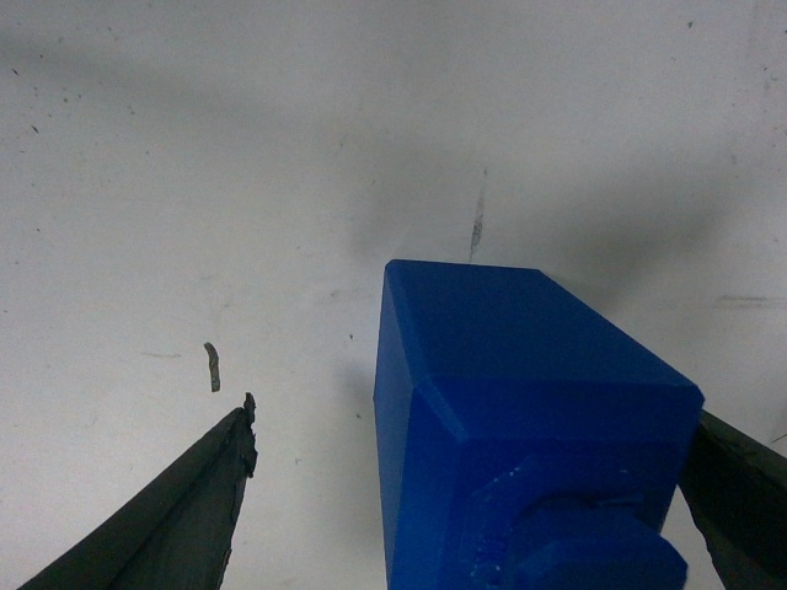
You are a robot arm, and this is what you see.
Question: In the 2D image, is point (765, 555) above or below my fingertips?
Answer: Below

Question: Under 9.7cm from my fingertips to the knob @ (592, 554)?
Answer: Yes

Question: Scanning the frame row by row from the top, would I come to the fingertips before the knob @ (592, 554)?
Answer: Yes

